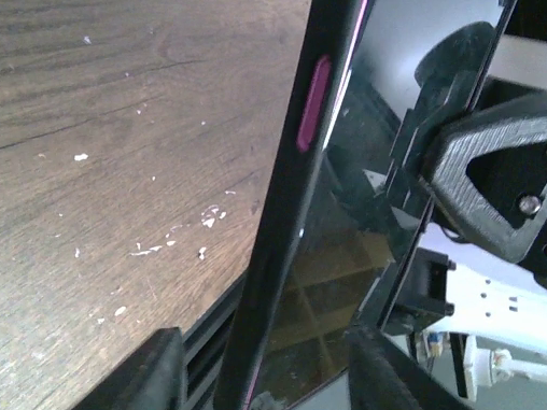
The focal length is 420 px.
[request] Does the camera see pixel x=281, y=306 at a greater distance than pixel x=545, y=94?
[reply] No.
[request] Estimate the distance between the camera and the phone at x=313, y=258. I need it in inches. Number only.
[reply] 4.0
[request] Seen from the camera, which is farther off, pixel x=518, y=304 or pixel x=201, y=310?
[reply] pixel x=518, y=304
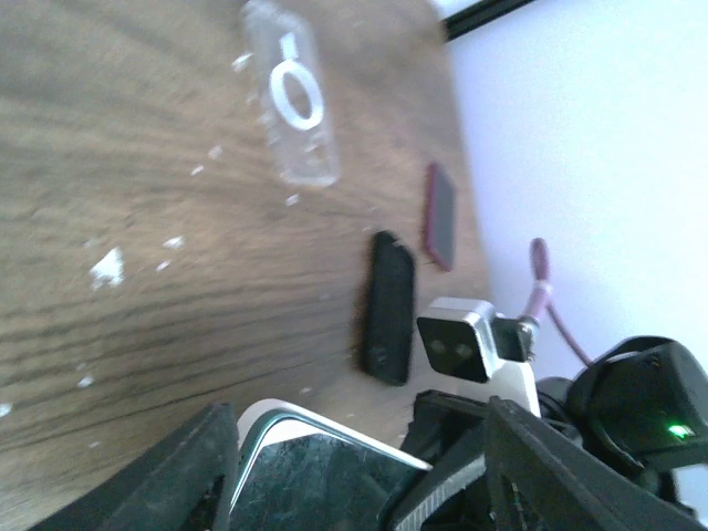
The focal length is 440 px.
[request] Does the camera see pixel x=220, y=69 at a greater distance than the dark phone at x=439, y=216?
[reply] No.
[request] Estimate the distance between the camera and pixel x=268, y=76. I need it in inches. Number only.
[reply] 13.6
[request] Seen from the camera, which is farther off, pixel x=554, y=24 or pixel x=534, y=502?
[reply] pixel x=554, y=24
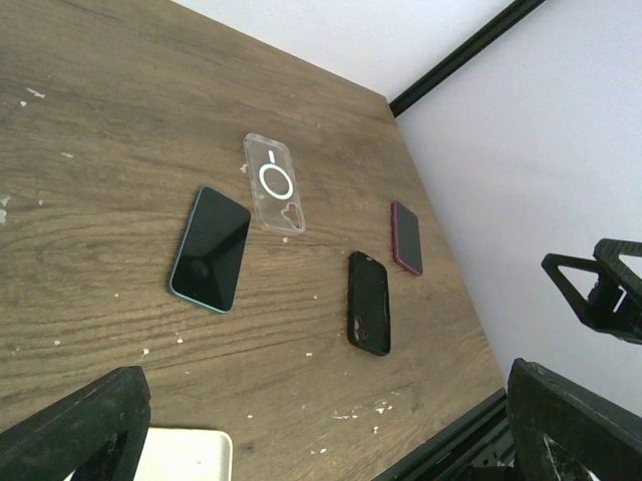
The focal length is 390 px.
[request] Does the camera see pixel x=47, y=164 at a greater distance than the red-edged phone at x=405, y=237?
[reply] No.
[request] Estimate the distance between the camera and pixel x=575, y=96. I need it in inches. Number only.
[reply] 29.0
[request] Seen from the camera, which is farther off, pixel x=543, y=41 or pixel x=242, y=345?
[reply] pixel x=543, y=41
